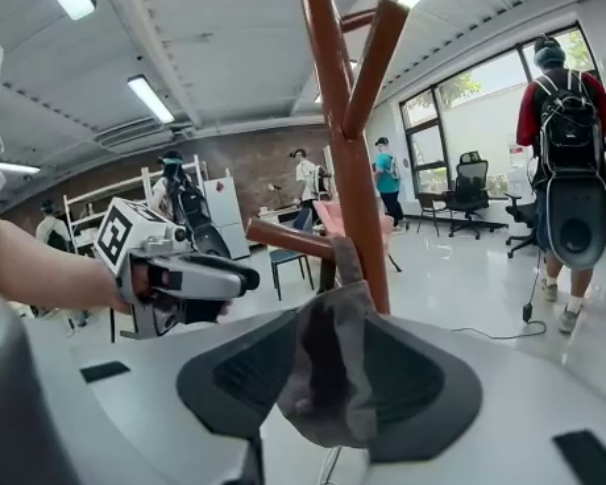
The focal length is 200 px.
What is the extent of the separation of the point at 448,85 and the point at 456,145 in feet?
3.622

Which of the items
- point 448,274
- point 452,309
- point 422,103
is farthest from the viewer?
point 422,103

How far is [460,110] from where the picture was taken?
87.62 inches

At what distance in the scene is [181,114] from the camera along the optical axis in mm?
2929

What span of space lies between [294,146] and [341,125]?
4.391 metres

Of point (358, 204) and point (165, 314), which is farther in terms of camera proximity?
point (165, 314)

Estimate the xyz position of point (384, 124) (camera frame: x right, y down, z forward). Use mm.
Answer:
(1764, -2609, 3710)

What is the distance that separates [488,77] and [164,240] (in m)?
3.890

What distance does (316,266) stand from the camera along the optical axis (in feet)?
8.564

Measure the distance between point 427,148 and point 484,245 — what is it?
2.349m

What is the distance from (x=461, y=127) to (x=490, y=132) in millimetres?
539

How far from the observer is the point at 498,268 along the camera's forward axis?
4.575 ft

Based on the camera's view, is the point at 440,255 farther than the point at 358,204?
Yes

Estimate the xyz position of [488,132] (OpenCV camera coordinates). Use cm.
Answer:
(276.1, -159.8, 194.9)

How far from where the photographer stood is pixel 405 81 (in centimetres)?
266.4

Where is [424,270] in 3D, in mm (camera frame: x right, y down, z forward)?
(1251, 324, 1846)

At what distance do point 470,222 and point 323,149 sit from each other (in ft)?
10.917

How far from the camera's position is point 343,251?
0.441 ft

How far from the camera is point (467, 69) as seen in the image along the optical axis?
175.9 cm

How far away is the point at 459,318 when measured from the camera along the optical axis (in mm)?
1130

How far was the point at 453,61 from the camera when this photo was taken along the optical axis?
5.656 feet

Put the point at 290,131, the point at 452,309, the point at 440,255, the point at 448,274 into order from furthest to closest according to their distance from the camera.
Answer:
the point at 290,131 > the point at 440,255 > the point at 448,274 > the point at 452,309

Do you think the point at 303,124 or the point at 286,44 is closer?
the point at 286,44
